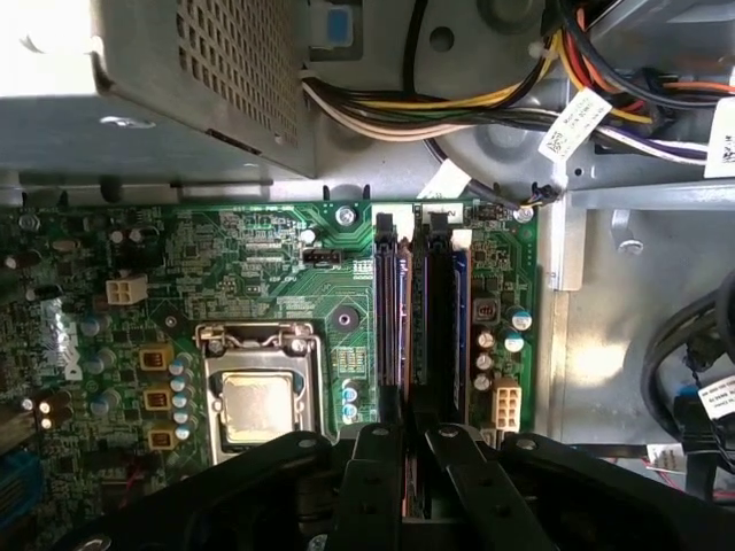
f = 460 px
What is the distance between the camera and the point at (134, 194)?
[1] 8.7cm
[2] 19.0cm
2
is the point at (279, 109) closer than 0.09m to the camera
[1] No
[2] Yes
1
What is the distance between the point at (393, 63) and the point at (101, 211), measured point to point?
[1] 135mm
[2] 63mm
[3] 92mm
1
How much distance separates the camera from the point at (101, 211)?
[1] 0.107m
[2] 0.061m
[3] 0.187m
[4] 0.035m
3
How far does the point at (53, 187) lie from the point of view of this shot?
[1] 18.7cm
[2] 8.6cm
1
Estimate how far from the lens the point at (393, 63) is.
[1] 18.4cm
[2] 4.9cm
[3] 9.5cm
1
